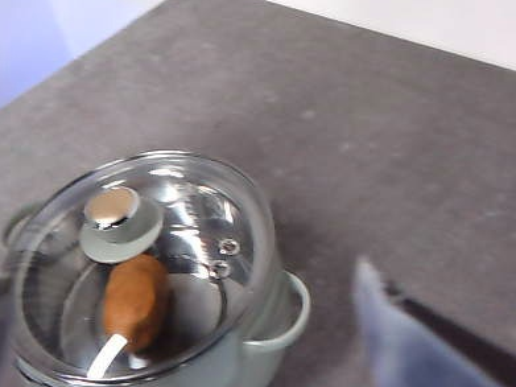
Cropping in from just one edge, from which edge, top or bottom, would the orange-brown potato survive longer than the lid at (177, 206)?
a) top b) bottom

a) top

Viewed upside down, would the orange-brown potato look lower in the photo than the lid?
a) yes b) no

b) no

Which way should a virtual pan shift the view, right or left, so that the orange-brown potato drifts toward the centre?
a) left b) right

a) left

